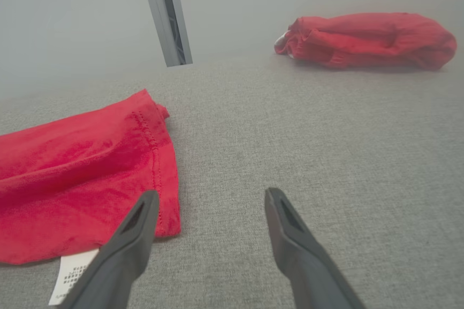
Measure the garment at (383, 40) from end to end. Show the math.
Real size ≈ 19.3 cm
Edges: (278, 39), (455, 41)
Apparent size = √((455 − 278)² + (41 − 39)²) = 177 px
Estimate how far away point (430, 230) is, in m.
0.139
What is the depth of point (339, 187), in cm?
16.7
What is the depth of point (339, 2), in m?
0.588
